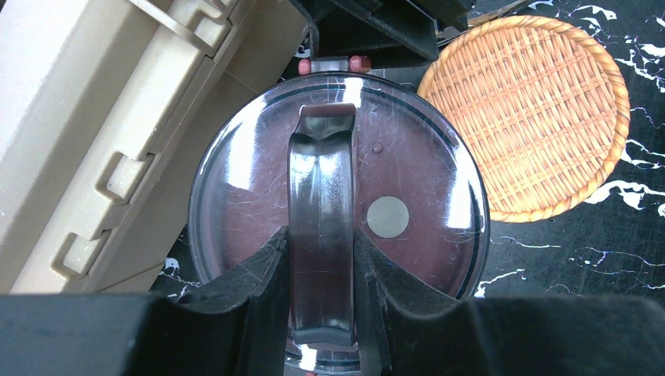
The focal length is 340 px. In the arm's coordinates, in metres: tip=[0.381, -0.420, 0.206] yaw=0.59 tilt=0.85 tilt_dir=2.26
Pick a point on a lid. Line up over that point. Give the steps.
Lid: pixel (419, 211)
Spot straight below the gripper: (320, 231)
Offset right in the image ≈ 0.045 m
Offset up in the image ≈ 0.008 m
Image right, in the arm's axes = (cos(yaw), sin(yaw)) = (cos(0.59), sin(0.59)) = (0.831, 0.556)
Image up, in the arm's axes = (-sin(yaw), cos(yaw)) = (-0.556, 0.831)
Move = offset right × image right + offset up × image up = 0.045 × (0.831, 0.556) + 0.008 × (-0.556, 0.831) = (0.033, 0.032) m
Target = tip + move = (0.381, -0.420) + (0.033, 0.032) = (0.414, -0.388) m
Length of the move = √(0.033² + 0.032²) = 0.046 m
Lined up already (within 0.02 m)? 0.046 ≥ 0.02, so no
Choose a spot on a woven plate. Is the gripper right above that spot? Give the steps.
Woven plate: pixel (522, 84)
Spot straight below the gripper: (320, 231)
Offset right in the image ≈ 0.161 m
Offset up in the image ≈ 0.110 m
Image right, in the arm's axes = (cos(yaw), sin(yaw)) = (cos(0.59), sin(0.59)) = (0.831, 0.556)
Image up, in the arm's axes = (-sin(yaw), cos(yaw)) = (-0.556, 0.831)
Move = offset right × image right + offset up × image up = 0.161 × (0.831, 0.556) + 0.110 × (-0.556, 0.831) = (0.073, 0.181) m
Target = tip + move = (0.381, -0.420) + (0.073, 0.181) = (0.454, -0.239) m
Length of the move = √(0.073² + 0.181²) = 0.195 m
Lined up (within 0.02 m)? 0.195 ≥ 0.02, so no
